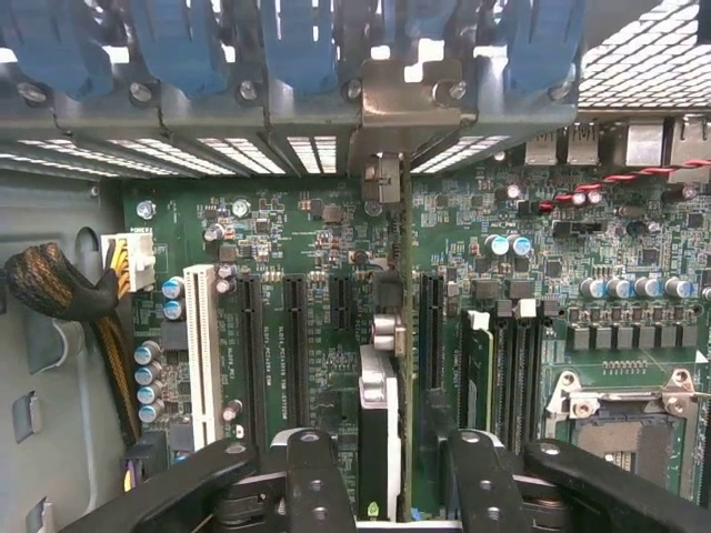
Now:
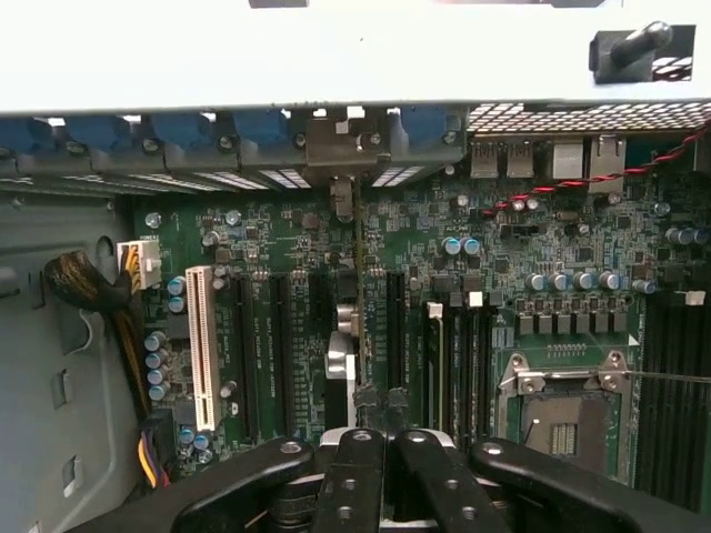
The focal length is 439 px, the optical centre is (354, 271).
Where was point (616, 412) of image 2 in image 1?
[679, 439]
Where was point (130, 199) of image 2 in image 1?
[119, 183]
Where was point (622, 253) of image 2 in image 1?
[692, 256]
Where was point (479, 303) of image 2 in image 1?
[532, 313]
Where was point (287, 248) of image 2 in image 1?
[304, 245]
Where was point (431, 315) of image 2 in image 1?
[476, 327]
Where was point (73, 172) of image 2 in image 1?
[34, 133]
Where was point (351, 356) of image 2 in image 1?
[392, 380]
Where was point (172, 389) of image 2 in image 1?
[166, 408]
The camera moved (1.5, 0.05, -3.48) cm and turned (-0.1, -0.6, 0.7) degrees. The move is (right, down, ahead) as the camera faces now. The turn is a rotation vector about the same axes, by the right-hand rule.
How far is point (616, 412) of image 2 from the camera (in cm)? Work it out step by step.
Same point in image 1: (679, 439)
Lens distortion: small
Corrected for the turn = (679, 439) rotated by (0.1, 0.6, -0.7) degrees = (688, 435)
Parallax in x = 688 - 616 = 72 px
Pixels from centre = 688 - 354 = 334 px
Depth = (focal length × move right - pixels from centre × move ahead) / parallax = (439 × 1.5 - 334 × (-3.48)) / 72 = (658.5 - (-1162.32)) / 72 = 1820.82 / 72 = 25.3 cm
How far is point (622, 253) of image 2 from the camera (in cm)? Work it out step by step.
Same point in image 1: (692, 256)
Lens distortion: small
Corrected for the turn = (692, 256) rotated by (0.1, 0.6, -0.7) degrees = (699, 251)
Parallax in x = 699 - 622 = 77 px
Pixels from centre = 699 - 354 = 345 px
Depth = (focal length × move right - pixels from centre × move ahead) / parallax = (439 × 1.5 - 345 × (-3.48)) / 77 = (658.5 - (-1200.6)) / 77 = 1859.1 / 77 = 24.1 cm
